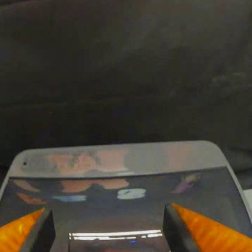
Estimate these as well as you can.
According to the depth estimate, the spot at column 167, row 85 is 73 cm from the camera.
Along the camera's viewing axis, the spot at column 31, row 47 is 60 cm out.
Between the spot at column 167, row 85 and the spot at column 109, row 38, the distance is 26 cm.
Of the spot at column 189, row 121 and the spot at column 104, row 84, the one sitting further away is the spot at column 189, row 121.
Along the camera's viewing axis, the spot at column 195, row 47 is 66 cm out.
